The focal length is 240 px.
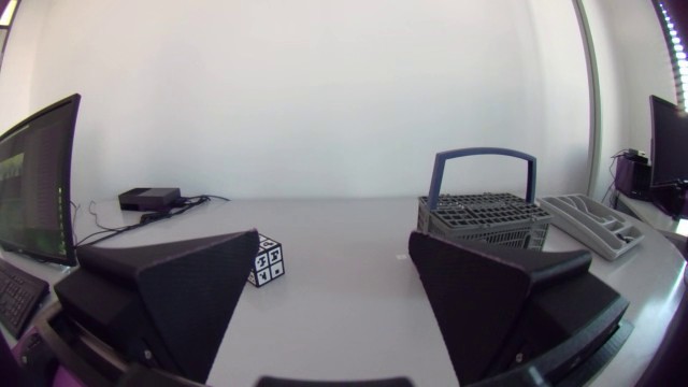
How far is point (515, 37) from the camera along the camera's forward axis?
697 mm

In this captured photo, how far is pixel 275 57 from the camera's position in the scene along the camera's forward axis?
0.72 meters

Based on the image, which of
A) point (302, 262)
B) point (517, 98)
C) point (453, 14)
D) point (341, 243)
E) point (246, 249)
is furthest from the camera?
point (517, 98)

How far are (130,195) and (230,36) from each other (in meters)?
0.66

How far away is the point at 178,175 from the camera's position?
792 mm

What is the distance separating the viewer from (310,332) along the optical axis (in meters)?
0.26

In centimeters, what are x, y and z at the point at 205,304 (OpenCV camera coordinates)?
(-4.0, 4.1, 6.1)

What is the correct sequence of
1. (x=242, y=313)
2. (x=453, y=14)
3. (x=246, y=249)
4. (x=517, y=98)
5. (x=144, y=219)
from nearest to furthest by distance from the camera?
(x=246, y=249) < (x=242, y=313) < (x=144, y=219) < (x=453, y=14) < (x=517, y=98)

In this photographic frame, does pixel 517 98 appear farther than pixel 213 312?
Yes

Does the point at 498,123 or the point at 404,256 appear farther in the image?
the point at 498,123

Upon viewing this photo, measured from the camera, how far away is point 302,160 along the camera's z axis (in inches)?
31.24

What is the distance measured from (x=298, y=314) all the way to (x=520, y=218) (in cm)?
35.8

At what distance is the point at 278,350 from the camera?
225mm

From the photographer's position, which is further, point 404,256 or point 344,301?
point 404,256

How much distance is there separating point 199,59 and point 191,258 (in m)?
0.90

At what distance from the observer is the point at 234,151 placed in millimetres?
782

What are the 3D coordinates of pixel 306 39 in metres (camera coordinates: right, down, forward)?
(-0.088, -0.448, 0.710)

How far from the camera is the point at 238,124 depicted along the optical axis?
0.76 meters

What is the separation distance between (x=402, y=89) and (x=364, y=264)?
0.58 m

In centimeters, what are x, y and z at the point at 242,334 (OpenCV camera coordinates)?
(-11.5, 20.1, 24.4)

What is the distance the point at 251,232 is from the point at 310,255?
381 mm

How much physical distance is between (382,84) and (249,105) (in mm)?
441

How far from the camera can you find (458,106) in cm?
76.5
